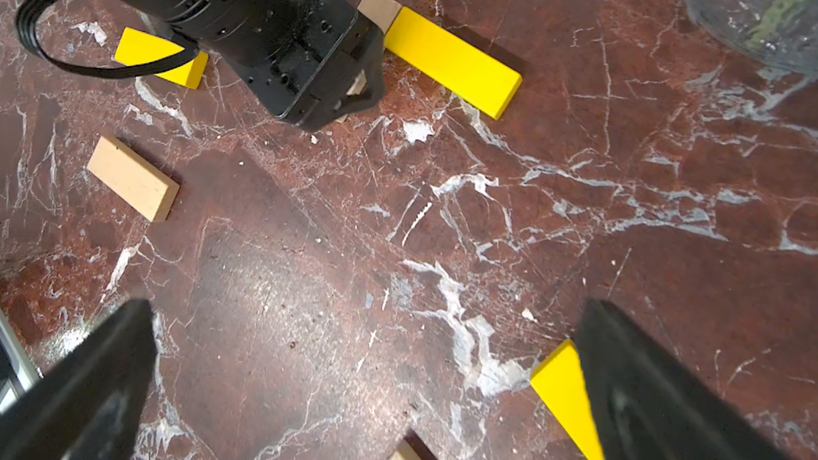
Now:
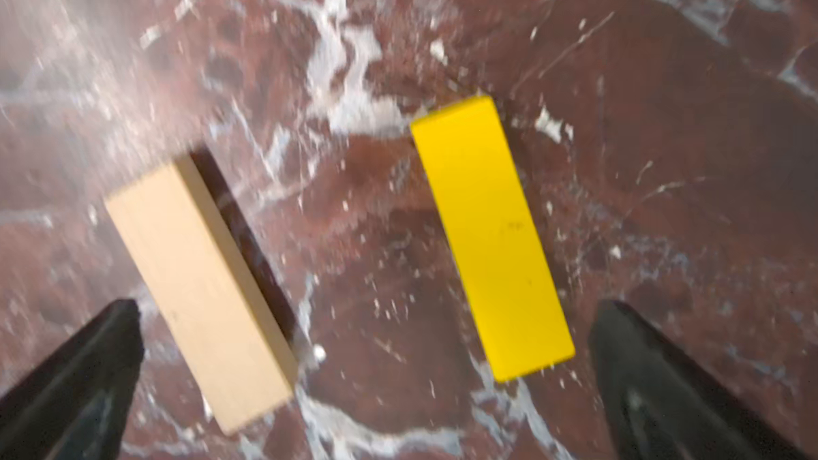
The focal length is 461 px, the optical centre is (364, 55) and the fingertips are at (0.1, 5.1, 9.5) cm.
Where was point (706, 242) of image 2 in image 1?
[804, 405]
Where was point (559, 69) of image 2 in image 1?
[613, 299]
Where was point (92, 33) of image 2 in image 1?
[329, 373]
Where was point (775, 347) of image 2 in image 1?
out of view
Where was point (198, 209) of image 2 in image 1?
out of view
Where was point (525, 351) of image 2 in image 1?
out of view
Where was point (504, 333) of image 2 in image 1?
out of view
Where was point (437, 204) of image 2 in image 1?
[570, 435]
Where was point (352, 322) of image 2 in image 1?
out of view
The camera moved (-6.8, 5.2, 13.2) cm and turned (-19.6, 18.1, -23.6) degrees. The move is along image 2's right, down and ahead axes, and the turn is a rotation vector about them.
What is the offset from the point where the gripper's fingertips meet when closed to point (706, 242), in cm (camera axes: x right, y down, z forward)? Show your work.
Match in image 1: (804, 405)
Lens distortion: small
Without the rotation = (804, 405) rotated by (19.6, -18.1, 23.6) degrees = (450, 244)
Disparity in x = 450 - 706 = -256 px
Pixels from centre = 450 - 364 = 86 px
Depth = (focal length * move right - pixels from centre * move ahead) / disparity = (461 * (-6.8) - 86 * 13.2) / (-256) = (-3134.8 - 1135.2) / (-256) = -4270 / (-256) = 16.7 cm
Right of the camera ~ 12.4 cm
Down from the camera ~ 6.3 cm
Offset = (right, down, depth) - fingertips = (12.4, 6.3, 16.7) - (0.1, 5.1, 9.5) = (12.3, 1.2, 7.2) cm
Would the fingertips close on that exact spot? no
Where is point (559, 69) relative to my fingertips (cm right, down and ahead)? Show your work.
Match in image 1: (613, 299)
Lens distortion: small
Without the rotation = (613, 299) rotated by (19.6, -18.1, 23.6) degrees = (368, 150)
Disparity in x = 368 - 559 = -191 px
Pixels from centre = 368 - 364 = 4 px
Depth = (focal length * move right - pixels from centre * move ahead) / disparity = (461 * (-6.8) - 4 * 13.2) / (-191) = (-3134.8 - 52.8) / (-191) = -3187.6 / (-191) = 16.7 cm
Right of the camera = (x - centre x) * depth / focal length = (559 - 364) * 16.7 / 461 = 7.1 cm
Down from the camera = (y - centre y) * depth / focal length = (69 - 55) * 16.7 / 461 = 0.5 cm
Offset = (right, down, depth) - fingertips = (7.1, 0.5, 16.7) - (0.1, 5.1, 9.5) = (7.0, -4.6, 7.2) cm
Would the fingertips close on that exact spot? no
